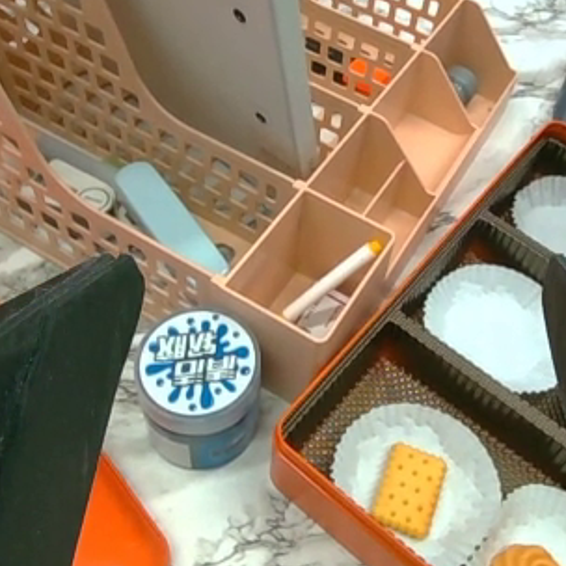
Quick one: is the round blue-and-white tin under 8 cm wide?
Yes.
Measure the straight-line distance from the yellow-orange square cookie at 412,479 to the round blue-and-white tin at 202,358. Give it in centimetres. Digits only.
13.6
wondering how long the round blue-and-white tin is
Give it in centimetres. Digits only.
8.7
